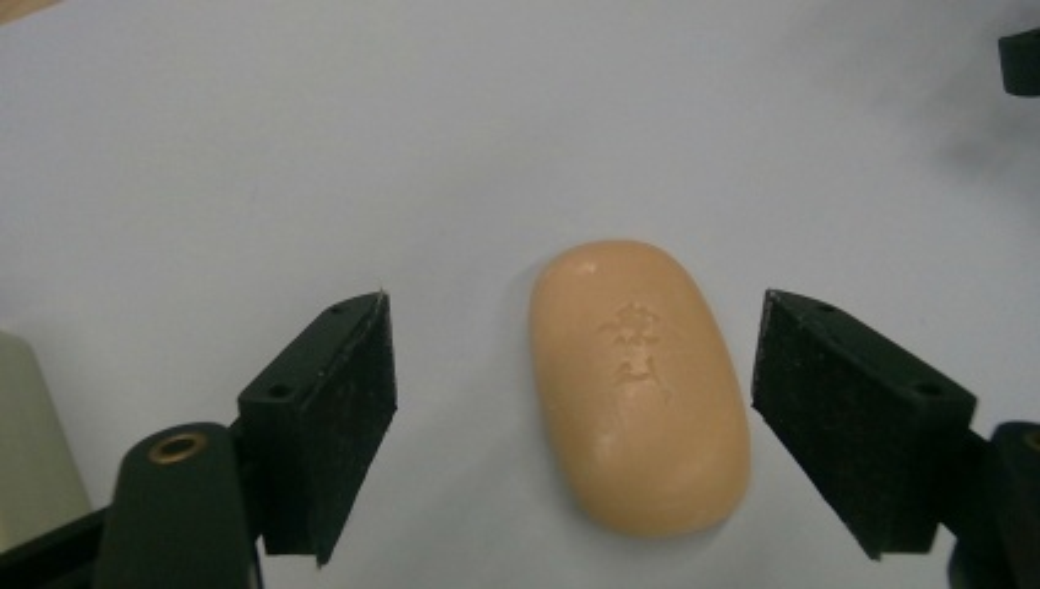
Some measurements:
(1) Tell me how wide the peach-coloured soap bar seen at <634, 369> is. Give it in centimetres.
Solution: Close to 5.4 centimetres.
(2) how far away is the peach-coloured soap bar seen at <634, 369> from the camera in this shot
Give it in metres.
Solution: Looks like 0.149 metres.
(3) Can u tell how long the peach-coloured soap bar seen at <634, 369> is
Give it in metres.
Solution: It's 0.087 metres long.
